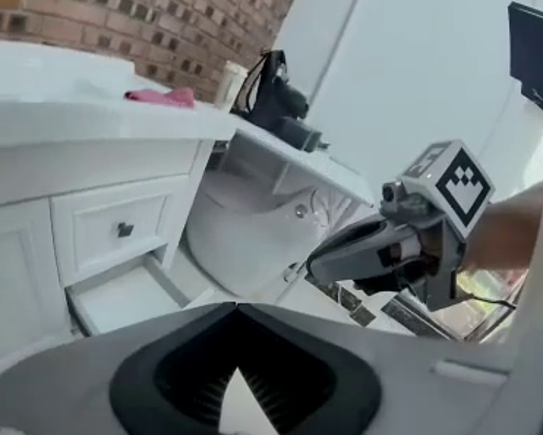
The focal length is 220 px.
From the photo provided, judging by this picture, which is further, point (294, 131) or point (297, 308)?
point (297, 308)

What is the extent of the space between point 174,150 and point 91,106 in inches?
8.62

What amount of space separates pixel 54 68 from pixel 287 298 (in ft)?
4.802

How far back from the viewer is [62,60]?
0.352 meters

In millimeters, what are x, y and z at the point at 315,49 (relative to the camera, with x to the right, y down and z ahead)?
(301, -991, 1118)

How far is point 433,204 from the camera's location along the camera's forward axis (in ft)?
0.566

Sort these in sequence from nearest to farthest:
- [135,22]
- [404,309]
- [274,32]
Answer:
[135,22] < [274,32] < [404,309]

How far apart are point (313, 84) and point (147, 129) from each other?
3.947 ft

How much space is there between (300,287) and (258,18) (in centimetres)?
162.0

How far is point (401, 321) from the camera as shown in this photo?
1.533 metres

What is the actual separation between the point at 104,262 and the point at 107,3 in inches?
30.28

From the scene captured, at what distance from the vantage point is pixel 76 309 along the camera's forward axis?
1.279 feet

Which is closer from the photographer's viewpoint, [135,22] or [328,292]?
[135,22]

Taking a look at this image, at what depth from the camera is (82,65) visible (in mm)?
413

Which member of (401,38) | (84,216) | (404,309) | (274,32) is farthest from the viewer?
(404,309)

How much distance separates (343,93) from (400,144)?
424 millimetres

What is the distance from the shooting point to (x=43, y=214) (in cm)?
22.4

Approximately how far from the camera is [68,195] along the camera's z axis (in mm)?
248

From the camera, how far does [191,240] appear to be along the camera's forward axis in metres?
1.147

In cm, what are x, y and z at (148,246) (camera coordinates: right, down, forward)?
(-31.6, 8.3, 52.0)

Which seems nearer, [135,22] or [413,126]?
[135,22]

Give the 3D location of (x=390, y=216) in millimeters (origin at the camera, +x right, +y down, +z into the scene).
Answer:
(124, 0, 225)

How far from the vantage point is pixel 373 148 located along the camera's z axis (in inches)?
46.20
